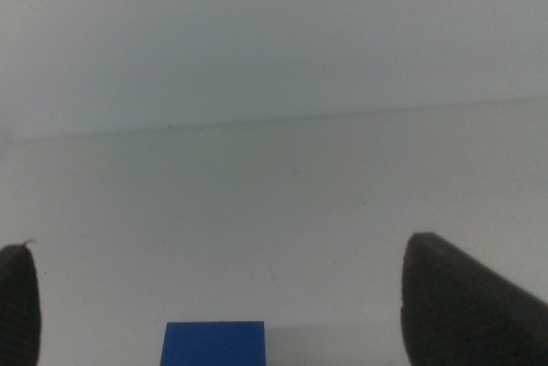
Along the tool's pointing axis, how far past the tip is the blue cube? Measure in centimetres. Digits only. 13.6
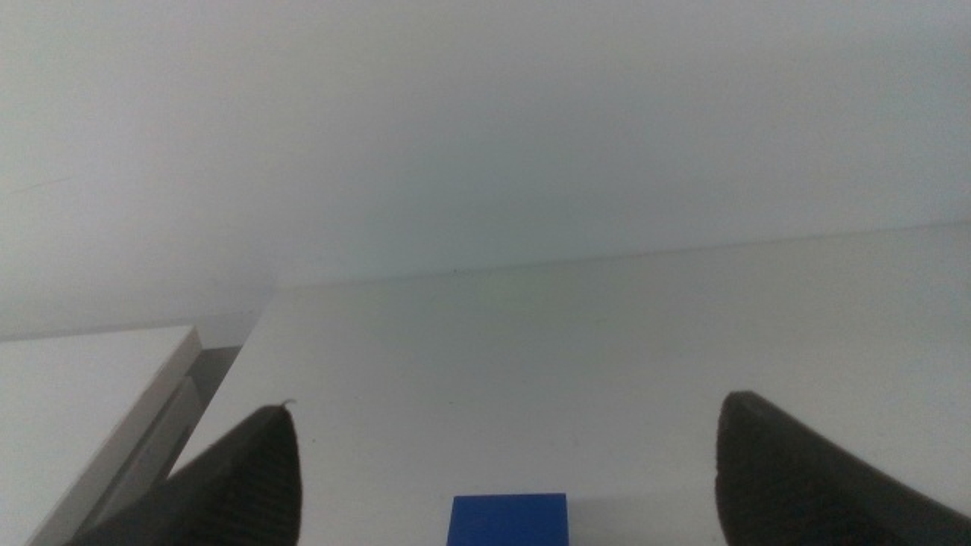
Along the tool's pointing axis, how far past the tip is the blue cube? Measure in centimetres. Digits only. 13.5
